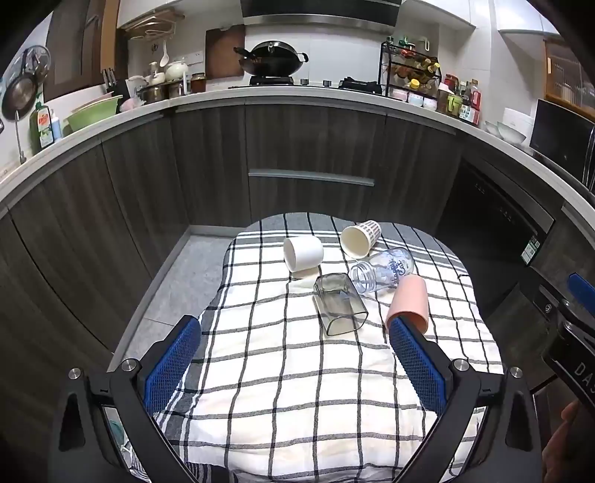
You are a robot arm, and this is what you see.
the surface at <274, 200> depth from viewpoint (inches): 43.9
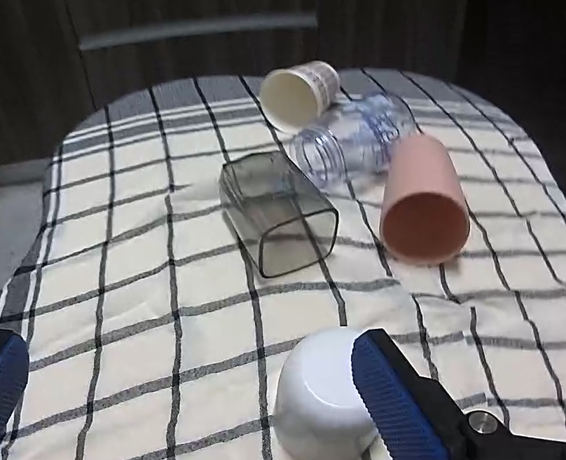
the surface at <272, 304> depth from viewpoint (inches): 12.6
